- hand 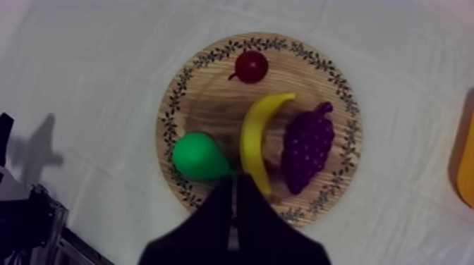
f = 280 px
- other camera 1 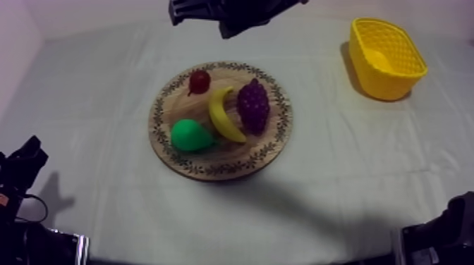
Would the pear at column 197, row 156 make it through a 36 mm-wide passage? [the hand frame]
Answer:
no
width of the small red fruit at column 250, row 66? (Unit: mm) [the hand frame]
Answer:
48 mm
